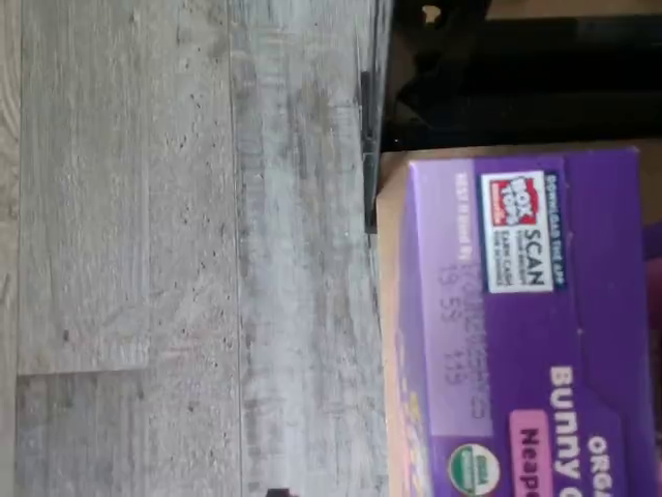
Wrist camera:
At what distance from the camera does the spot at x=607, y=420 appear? 12.3 cm
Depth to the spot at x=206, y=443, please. 39.1 cm
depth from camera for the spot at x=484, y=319 12.6 cm
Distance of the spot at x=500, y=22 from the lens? 27.9 cm
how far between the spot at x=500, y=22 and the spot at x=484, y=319 19.8 cm
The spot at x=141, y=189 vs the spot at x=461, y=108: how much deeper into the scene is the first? 13.2 cm
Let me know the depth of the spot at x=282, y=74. 42.5 cm
